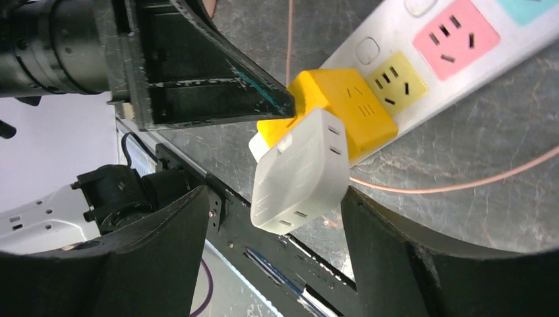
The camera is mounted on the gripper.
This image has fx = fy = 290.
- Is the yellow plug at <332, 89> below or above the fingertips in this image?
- above
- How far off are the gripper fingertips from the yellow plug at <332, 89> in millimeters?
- 70 mm
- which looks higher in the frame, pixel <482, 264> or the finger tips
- the finger tips
